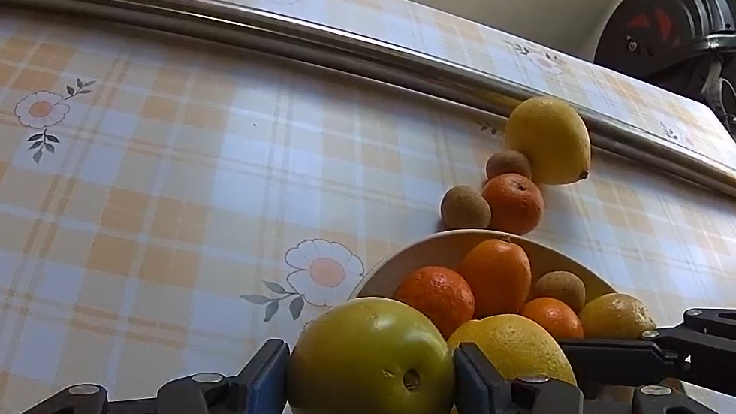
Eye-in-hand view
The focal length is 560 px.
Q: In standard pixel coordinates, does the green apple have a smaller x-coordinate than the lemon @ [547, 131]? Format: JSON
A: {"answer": "yes"}
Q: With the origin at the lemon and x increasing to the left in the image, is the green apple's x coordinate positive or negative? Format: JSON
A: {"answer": "positive"}
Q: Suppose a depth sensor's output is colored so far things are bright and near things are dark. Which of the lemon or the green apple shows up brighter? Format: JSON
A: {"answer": "the lemon"}
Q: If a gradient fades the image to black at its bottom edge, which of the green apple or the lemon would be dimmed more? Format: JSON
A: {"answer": "the green apple"}
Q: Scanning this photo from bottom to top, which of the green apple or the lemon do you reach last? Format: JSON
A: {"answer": "the lemon"}
